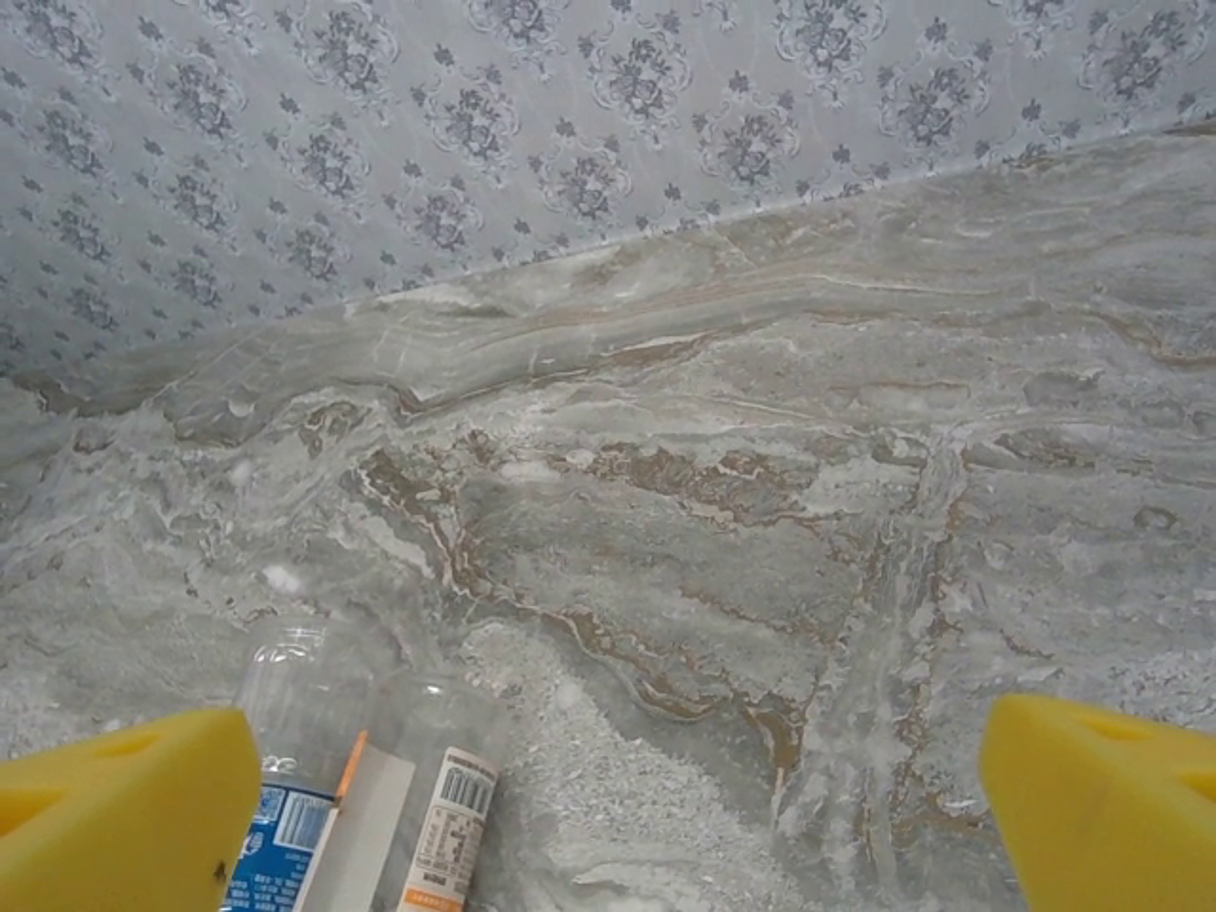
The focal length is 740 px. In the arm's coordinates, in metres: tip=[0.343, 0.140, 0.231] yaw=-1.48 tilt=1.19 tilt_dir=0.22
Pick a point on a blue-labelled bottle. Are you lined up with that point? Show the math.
Blue-labelled bottle: at (285, 806)
Spot straight below the gripper: below the image
Error right in the image ≈ -0.183 m
Error up in the image ≈ 0.054 m
Image right, in the arm's axes = (cos(yaw), sin(yaw)) = (cos(-1.48), sin(-1.48)) = (0.091, -0.996)
Image up, in the arm's axes = (-sin(yaw), cos(yaw)) = (0.996, 0.091)
Move = error right * image right + error up * image up = -0.183 * (0.091, -0.996) + 0.054 * (0.996, 0.091) = (0.037, 0.187) m
Target = tip + move = (0.343, 0.140) + (0.037, 0.187) = (0.380, 0.327) m
Distance to move = sqrt(0.037^2 + 0.187^2) = 0.191 m
Lined up (within 0.02 m)? 0.191 >= 0.02, so no
